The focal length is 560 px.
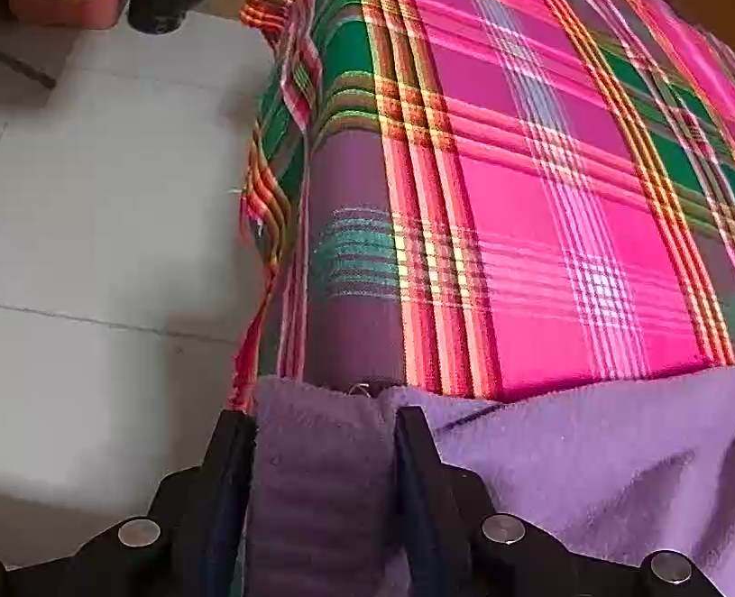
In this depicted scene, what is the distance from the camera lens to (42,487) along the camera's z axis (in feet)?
2.162

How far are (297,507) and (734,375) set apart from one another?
0.175m

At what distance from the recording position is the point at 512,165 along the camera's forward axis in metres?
0.212

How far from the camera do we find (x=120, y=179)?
36.99 inches

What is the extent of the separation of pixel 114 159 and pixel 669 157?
3.139 ft

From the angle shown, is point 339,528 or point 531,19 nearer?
point 339,528

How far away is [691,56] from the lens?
16.43 inches

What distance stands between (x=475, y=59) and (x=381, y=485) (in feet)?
0.669

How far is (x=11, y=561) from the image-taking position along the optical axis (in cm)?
59.0

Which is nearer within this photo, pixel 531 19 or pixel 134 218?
pixel 531 19

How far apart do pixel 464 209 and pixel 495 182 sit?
2.3cm

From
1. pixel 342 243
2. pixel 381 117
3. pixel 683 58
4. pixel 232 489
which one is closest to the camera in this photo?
pixel 232 489

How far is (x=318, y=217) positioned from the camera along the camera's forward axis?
0.175 m

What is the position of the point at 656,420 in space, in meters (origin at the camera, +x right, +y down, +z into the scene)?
(0.087, 0.037, 0.149)

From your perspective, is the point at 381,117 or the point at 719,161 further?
the point at 719,161

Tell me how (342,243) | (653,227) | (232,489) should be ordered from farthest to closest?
(653,227), (342,243), (232,489)

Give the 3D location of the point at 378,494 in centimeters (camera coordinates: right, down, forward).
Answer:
(0.3, 4.1, 11.0)

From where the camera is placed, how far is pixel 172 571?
0.073m

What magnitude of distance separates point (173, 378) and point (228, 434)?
76.1 centimetres

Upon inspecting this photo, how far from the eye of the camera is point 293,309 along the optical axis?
18.0cm

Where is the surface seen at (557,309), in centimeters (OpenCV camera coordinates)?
(6.5, 0.4, 18.2)

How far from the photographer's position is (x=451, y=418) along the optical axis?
0.439 ft

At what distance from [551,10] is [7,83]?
111.1cm
